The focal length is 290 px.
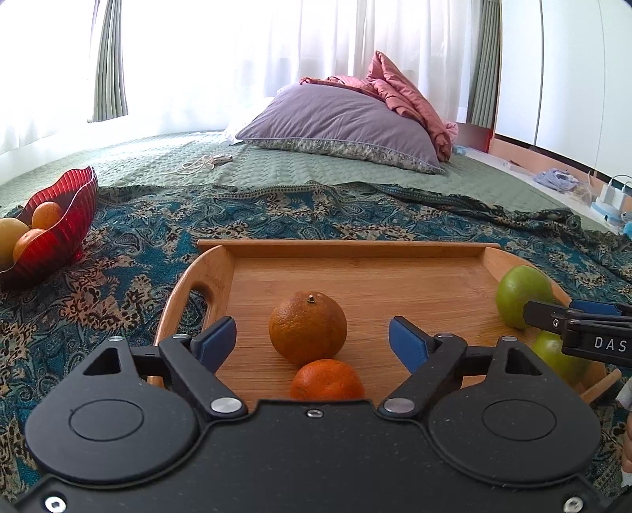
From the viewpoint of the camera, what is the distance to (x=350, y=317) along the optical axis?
239 millimetres

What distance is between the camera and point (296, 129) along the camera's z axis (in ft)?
2.94

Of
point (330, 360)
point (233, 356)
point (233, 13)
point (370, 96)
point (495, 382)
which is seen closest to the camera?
point (495, 382)

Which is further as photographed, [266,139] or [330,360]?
[266,139]

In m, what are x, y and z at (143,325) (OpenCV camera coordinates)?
(-0.142, 0.064, 0.211)

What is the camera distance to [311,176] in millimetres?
661

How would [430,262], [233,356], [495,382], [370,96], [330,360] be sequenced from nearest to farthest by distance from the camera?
[495,382] < [330,360] < [233,356] < [430,262] < [370,96]

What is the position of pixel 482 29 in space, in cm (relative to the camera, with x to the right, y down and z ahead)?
(105.2, -136.9, 122.2)

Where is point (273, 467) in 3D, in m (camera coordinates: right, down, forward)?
(-0.007, 0.040, 0.042)

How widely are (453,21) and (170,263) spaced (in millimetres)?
1965

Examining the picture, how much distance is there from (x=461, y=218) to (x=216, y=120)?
142.2cm

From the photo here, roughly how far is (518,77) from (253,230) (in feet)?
5.41

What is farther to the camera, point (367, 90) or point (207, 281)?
point (367, 90)

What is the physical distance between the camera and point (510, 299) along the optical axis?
8.78 inches

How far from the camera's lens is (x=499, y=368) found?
7.0 centimetres

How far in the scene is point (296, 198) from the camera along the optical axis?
481 mm

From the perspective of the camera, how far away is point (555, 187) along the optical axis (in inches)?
33.37

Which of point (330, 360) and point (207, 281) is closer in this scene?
point (330, 360)

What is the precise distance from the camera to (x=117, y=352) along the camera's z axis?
7.8 centimetres

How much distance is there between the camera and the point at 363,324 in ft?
0.76

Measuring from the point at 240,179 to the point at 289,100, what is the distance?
49.7cm

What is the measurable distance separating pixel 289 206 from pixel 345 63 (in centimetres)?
130.1

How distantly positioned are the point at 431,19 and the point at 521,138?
866 millimetres
